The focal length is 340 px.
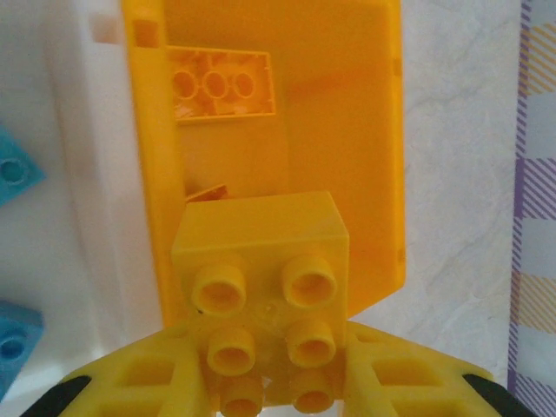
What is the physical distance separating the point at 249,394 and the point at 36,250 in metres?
0.12

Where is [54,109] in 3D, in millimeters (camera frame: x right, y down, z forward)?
(-91, -42, 141)

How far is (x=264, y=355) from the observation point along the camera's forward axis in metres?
0.07

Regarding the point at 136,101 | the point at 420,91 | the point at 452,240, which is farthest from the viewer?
the point at 452,240

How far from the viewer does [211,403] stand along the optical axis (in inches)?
2.94

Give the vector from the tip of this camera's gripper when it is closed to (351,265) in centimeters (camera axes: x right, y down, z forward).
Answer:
(4.0, -0.6, 8.5)

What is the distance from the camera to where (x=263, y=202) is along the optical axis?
73 mm

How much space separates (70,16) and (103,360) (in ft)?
0.47

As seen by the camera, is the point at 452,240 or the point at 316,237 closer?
the point at 316,237

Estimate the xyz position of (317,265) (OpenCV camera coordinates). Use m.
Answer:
(0.008, 0.010, 0.060)

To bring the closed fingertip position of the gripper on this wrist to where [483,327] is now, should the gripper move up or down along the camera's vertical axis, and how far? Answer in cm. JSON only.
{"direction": "down", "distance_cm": 11.4}

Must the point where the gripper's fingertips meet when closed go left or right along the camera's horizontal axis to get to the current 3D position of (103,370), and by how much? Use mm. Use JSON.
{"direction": "left", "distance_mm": 33}

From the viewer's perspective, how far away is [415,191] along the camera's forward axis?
0.998 ft

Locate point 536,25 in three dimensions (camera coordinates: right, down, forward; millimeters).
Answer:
(332, -232, 427)

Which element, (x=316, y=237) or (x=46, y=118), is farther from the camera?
(x=46, y=118)

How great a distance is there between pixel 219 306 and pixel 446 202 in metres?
0.33

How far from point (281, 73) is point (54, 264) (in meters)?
0.14

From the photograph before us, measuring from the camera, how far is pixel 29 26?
0.13 metres

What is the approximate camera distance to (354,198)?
6.69 inches

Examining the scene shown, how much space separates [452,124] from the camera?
32.9cm

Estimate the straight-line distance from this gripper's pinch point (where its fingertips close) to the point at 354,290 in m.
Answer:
0.10

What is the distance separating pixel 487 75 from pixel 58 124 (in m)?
0.40

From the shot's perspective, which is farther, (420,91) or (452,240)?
(452,240)

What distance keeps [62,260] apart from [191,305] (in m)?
0.11

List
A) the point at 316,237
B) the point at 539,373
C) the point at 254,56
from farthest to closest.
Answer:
the point at 539,373
the point at 254,56
the point at 316,237

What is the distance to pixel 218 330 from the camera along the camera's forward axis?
68mm

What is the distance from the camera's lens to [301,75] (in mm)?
176
